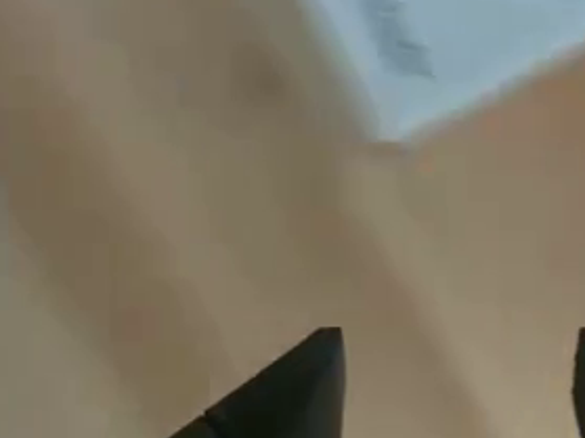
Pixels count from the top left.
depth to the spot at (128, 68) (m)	0.16
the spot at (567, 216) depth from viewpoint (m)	0.14
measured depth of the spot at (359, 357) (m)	0.15
